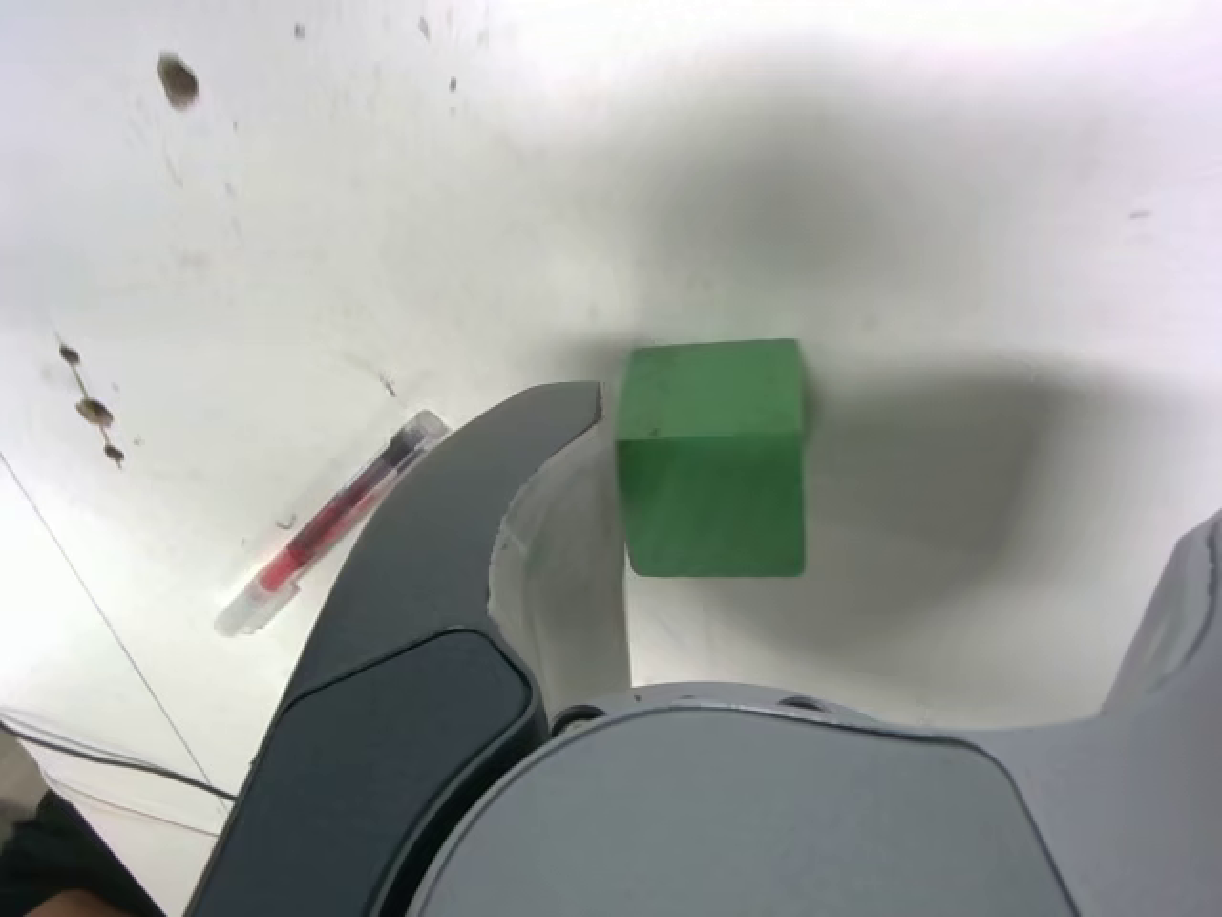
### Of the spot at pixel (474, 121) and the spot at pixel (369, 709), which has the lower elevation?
spot at pixel (474, 121)

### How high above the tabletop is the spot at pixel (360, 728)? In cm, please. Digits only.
12.8

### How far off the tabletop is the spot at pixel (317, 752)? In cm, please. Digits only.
13.1

